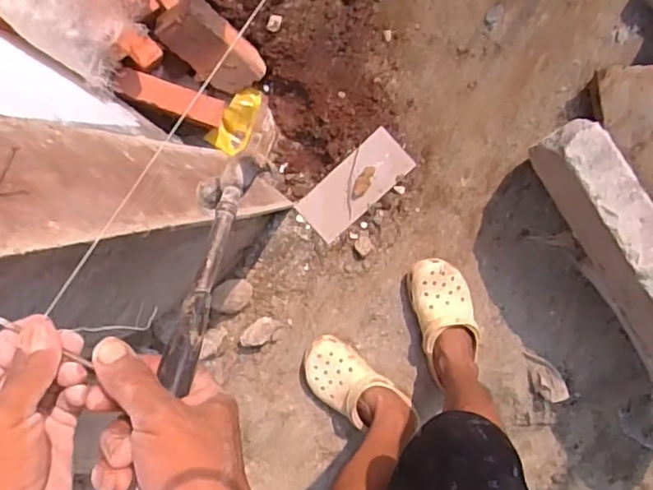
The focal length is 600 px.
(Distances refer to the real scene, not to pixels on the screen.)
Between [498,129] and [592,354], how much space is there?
1.466ft

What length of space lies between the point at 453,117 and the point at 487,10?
0.20 m

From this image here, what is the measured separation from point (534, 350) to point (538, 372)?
0.140 ft

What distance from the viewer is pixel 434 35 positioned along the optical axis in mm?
1086

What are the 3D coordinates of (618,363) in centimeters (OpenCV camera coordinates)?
(53.6, 21.8, 109.3)

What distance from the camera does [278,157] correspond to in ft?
3.73

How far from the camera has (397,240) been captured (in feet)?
3.72

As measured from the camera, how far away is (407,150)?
111.0 cm

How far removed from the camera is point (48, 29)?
797mm

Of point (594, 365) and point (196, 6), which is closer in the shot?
point (196, 6)

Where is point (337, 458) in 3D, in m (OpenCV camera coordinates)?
(0.021, 0.411, 1.147)

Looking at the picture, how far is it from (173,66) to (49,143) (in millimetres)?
547

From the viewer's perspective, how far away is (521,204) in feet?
3.57

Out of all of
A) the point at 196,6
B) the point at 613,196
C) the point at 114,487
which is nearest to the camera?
the point at 114,487

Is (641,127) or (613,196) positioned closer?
(613,196)

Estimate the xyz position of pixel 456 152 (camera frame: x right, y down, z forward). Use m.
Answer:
(0.240, -0.171, 1.103)

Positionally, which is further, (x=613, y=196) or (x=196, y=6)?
(x=196, y=6)

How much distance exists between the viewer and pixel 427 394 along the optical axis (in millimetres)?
1116

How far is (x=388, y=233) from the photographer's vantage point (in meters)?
1.13

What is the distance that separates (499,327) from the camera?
1123 millimetres

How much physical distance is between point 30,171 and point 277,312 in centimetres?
71.2

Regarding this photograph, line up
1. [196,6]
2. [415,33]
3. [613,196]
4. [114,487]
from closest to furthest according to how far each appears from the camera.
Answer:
[114,487], [613,196], [196,6], [415,33]

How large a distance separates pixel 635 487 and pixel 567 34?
2.814 feet
